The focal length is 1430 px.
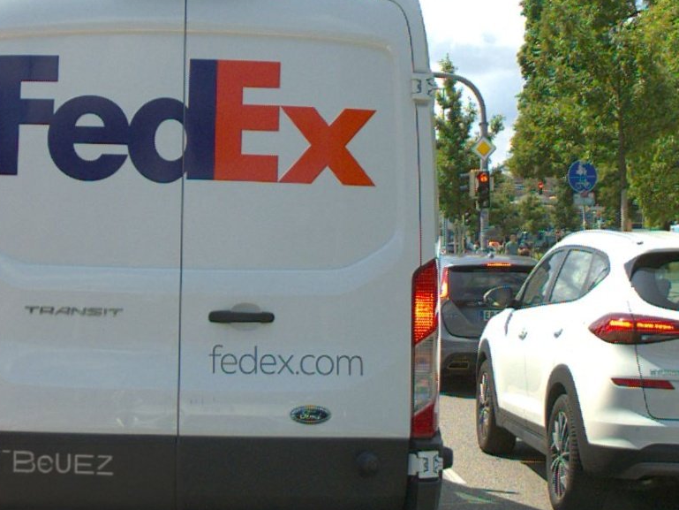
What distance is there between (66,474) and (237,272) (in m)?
0.92

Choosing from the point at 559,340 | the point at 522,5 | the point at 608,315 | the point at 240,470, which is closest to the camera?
the point at 240,470

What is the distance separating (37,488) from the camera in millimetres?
5117

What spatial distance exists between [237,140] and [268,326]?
0.66 meters

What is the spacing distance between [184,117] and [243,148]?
9.6 inches

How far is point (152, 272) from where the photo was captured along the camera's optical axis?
5.15 m

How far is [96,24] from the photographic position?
5199mm

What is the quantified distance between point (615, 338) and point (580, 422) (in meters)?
0.56

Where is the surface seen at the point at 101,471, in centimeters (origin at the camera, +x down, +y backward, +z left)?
(73, -503, 85)

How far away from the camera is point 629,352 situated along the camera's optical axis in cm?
789

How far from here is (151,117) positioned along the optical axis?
17.0ft

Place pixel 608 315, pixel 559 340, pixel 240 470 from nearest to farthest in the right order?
pixel 240 470
pixel 608 315
pixel 559 340

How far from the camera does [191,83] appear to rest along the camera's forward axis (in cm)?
517

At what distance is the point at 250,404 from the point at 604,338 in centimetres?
347

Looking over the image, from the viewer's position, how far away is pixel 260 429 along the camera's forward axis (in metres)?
5.09

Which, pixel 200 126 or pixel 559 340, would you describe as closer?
pixel 200 126

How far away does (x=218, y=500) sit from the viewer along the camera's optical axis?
16.6ft

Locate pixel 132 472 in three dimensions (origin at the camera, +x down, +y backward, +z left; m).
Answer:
(0.74, -5.08, 0.74)

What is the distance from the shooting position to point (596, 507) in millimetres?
8188

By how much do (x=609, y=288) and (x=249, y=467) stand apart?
12.8 feet

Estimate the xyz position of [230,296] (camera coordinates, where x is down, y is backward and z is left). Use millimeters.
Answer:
(143, -5114, 394)

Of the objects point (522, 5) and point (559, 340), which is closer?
point (559, 340)
